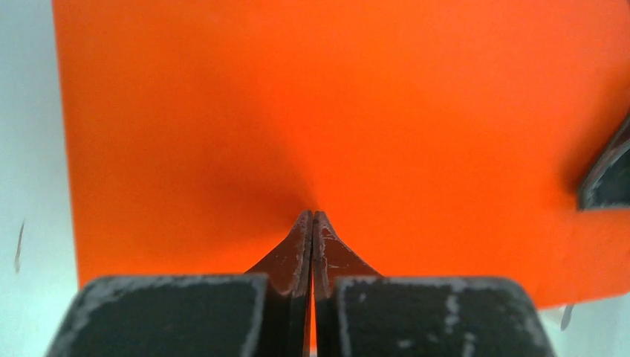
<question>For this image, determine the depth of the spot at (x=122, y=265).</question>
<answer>164 millimeters</answer>
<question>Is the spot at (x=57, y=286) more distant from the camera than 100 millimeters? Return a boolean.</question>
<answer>true</answer>
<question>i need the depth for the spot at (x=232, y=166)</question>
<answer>164 millimeters</answer>
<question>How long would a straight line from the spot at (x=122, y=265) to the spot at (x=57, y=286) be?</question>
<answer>46 millimeters</answer>
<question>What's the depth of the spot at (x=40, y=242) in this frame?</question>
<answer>169 millimeters</answer>
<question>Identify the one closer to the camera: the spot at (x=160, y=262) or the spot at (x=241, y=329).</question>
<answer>the spot at (x=241, y=329)</answer>
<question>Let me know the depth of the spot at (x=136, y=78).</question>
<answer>152 millimeters</answer>
